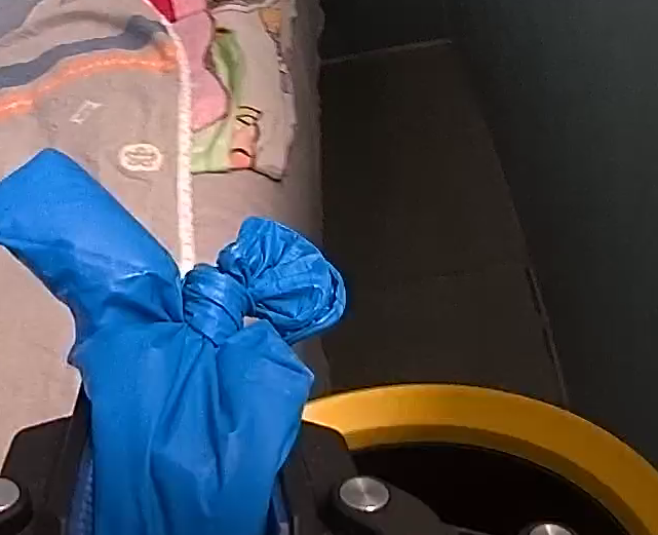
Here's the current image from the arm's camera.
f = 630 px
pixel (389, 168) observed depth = 52.1 inches.
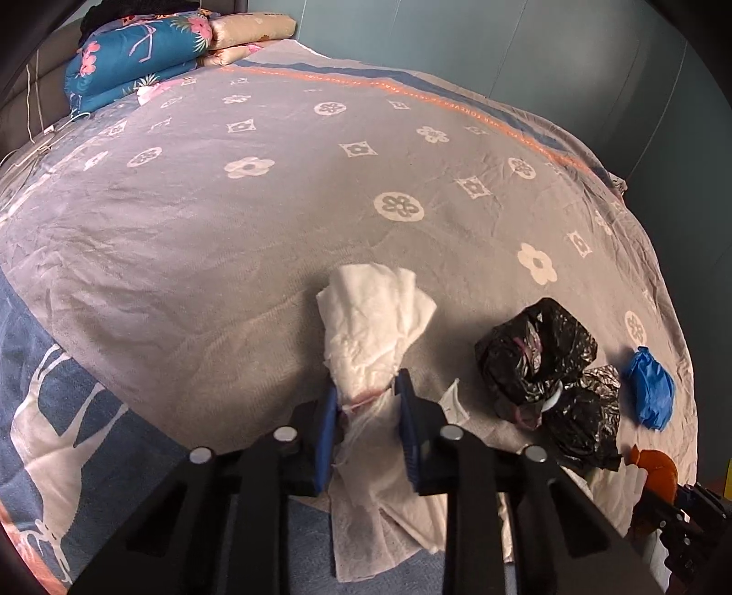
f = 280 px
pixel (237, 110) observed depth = 11.7 inches.
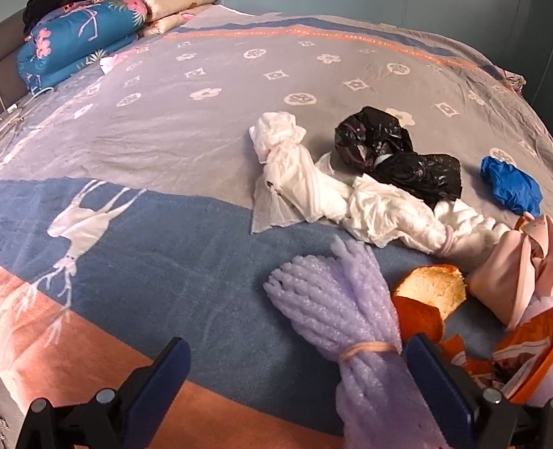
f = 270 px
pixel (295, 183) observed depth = 7.9 inches.
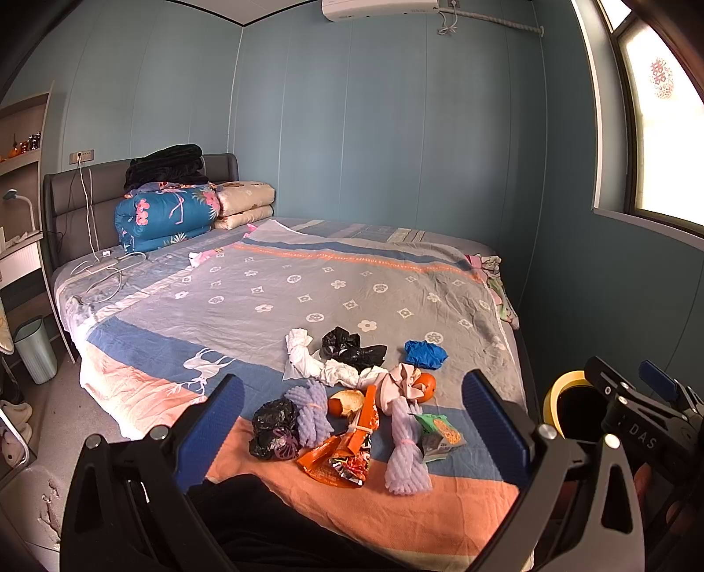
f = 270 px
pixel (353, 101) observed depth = 64.2 inches.
